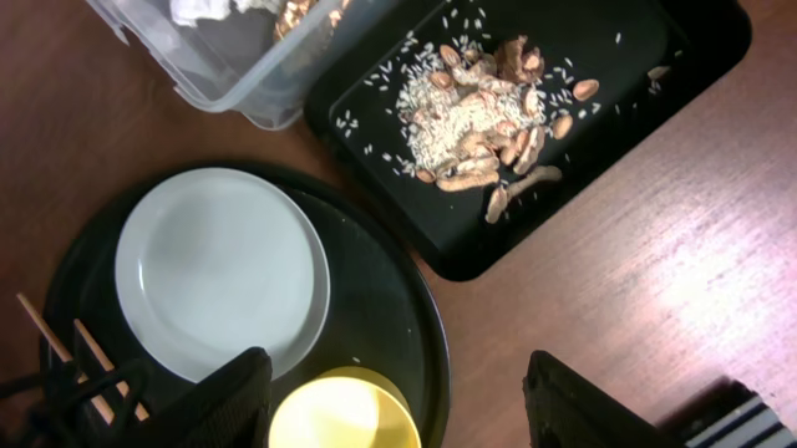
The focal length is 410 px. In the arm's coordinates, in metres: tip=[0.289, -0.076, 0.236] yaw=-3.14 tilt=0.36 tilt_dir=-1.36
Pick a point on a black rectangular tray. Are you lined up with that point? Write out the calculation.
Black rectangular tray: pixel (690, 36)
Going straight down, the gripper lands at: (419, 246)
Offset right in the picture ~ 0.201 m
Offset up in the picture ~ 0.160 m
Picture right, in the arm's axes = (cos(yaw), sin(yaw)) = (cos(-3.14), sin(-3.14)) = (-1.000, -0.002)
Picture up, in the arm's axes = (-sin(yaw), cos(yaw)) = (0.002, -1.000)
Move = offset right * picture right + offset up * picture up = 0.201 * (-1.000, -0.002) + 0.160 * (0.002, -1.000) = (-0.201, -0.160) m
New position = tip + move = (0.289, -0.076) + (-0.201, -0.160) = (0.088, -0.236) m
Distance to move = sqrt((-0.201)**2 + (-0.160)**2) = 0.257 m
Lined up (within 0.02 m)? 0.257 >= 0.02, so no
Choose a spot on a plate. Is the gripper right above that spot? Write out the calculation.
Plate: pixel (222, 273)
Going straight down, the gripper lands at: (419, 246)
Offset right in the picture ~ -0.171 m
Offset up in the picture ~ -0.028 m
Picture right, in the arm's axes = (cos(yaw), sin(yaw)) = (cos(-3.14), sin(-3.14)) = (-1.000, -0.002)
Picture up, in the arm's axes = (-sin(yaw), cos(yaw)) = (0.002, -1.000)
Move = offset right * picture right + offset up * picture up = -0.171 * (-1.000, -0.002) + (-0.028) * (0.002, -1.000) = (0.171, 0.028) m
New position = tip + move = (0.289, -0.076) + (0.171, 0.028) = (0.460, -0.048) m
Distance to move = sqrt(0.171**2 + 0.028**2) = 0.173 m
Lined up (within 0.02 m)? 0.173 >= 0.02, so no
